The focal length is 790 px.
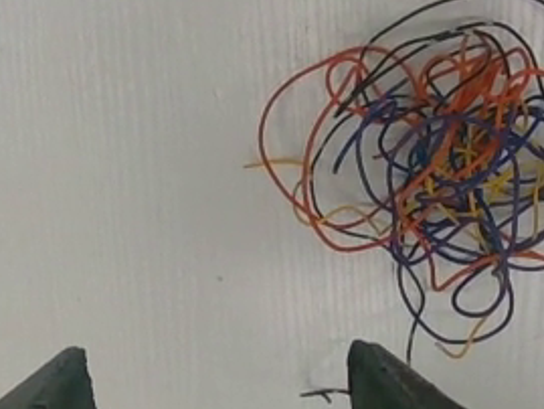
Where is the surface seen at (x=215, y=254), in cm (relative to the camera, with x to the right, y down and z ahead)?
(-2.7, 2.3, 36.5)

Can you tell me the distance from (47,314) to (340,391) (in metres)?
0.15

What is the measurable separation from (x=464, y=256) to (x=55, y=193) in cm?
19.0

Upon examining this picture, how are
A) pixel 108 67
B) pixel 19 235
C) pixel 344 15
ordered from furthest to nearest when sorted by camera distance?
pixel 19 235 > pixel 108 67 > pixel 344 15

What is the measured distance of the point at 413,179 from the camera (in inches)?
12.86

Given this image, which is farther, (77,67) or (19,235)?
(19,235)

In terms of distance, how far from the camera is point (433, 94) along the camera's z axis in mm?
322

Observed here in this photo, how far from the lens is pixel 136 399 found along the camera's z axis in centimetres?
39.1

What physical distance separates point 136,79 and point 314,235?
4.13 inches

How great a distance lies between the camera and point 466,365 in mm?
355

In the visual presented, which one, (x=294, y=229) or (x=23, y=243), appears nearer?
(x=294, y=229)

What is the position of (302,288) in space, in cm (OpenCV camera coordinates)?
(1.3, 3.9, 36.1)

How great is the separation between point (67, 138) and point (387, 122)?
0.15 m

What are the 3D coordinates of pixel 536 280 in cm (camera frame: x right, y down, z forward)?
(11.2, 3.3, 34.1)

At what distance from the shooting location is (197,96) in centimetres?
34.9

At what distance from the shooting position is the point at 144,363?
1.266ft

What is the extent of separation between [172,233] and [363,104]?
4.14 inches

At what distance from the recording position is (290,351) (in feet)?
1.21

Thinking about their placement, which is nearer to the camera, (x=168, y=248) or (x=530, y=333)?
(x=530, y=333)

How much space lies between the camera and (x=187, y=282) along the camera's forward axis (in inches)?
14.59

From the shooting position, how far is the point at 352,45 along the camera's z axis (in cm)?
33.2

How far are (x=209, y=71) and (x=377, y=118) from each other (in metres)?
0.07

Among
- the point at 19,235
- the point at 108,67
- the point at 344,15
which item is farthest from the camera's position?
the point at 19,235
